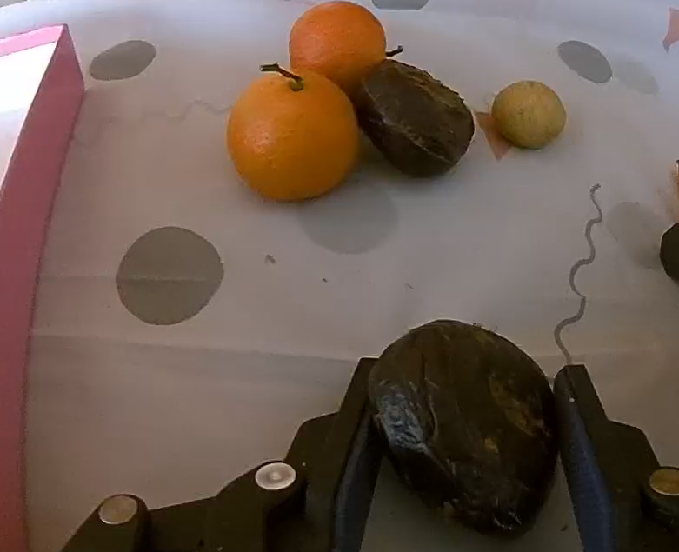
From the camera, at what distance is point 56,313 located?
0.434ft

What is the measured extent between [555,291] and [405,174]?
0.203 ft

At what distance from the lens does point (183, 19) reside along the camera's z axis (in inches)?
8.47

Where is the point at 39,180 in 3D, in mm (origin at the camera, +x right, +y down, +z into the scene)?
(-95, -26, 145)

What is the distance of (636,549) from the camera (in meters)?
0.060

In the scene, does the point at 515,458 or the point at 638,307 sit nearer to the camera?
the point at 515,458

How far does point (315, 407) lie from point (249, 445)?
1.8 cm

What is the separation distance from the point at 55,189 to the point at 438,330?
13.2 cm

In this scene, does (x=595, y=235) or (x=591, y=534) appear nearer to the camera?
(x=591, y=534)

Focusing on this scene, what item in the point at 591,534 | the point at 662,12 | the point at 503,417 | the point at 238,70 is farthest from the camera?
the point at 662,12

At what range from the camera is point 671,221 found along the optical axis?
0.167 meters

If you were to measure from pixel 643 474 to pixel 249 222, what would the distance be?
0.398 ft

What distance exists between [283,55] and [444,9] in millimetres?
89

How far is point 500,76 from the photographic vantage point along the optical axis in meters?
0.212

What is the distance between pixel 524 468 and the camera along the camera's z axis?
0.090 meters

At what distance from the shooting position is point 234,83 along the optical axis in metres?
0.194

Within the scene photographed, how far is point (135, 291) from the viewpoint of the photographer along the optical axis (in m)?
0.138

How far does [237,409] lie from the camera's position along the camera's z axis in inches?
4.77

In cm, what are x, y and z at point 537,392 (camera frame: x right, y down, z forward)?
(3.9, 2.4, 10.1)

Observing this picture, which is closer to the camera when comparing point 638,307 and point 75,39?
point 638,307

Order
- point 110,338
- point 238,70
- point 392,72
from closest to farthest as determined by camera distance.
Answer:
point 110,338, point 392,72, point 238,70

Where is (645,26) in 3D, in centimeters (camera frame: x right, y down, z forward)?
(16.1, -13.7, 23.2)

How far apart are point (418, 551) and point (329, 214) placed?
0.097m
